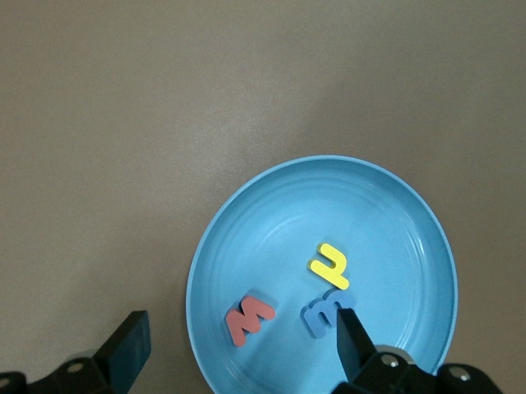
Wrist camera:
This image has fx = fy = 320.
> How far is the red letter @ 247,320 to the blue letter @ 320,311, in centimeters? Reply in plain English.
Between the red letter @ 247,320 and the blue letter @ 320,311, the distance is 5 cm.
